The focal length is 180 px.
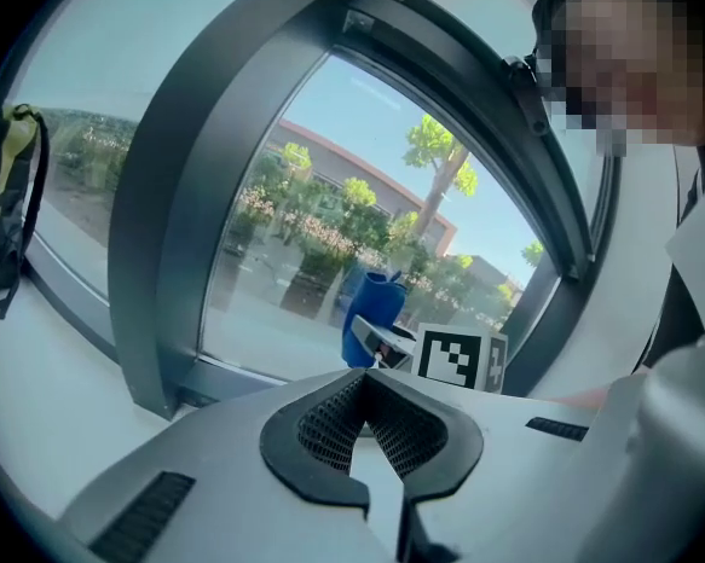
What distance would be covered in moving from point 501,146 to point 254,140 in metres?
0.394

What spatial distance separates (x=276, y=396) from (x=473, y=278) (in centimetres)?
49.8

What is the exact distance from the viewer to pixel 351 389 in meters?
0.091

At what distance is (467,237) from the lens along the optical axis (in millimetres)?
368

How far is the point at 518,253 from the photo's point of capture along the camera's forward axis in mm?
409

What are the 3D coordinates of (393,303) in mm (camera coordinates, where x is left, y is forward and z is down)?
(-58, 251, 32)

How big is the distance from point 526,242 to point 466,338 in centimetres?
51.1

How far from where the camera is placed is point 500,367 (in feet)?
0.428

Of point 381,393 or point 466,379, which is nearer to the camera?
point 381,393

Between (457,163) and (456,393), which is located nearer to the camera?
(456,393)

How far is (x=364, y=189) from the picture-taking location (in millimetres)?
287

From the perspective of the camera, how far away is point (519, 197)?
0.940 ft

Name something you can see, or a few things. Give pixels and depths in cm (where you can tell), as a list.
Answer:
- dark window post [169,239]
- cloth [369,317]: 25.7 cm

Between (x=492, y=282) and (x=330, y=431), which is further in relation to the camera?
(x=492, y=282)

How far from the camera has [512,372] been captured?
1.566 ft

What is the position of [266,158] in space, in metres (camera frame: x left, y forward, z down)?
(0.129, 0.227, -0.181)

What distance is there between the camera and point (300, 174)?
0.255m

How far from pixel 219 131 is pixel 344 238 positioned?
0.235 m
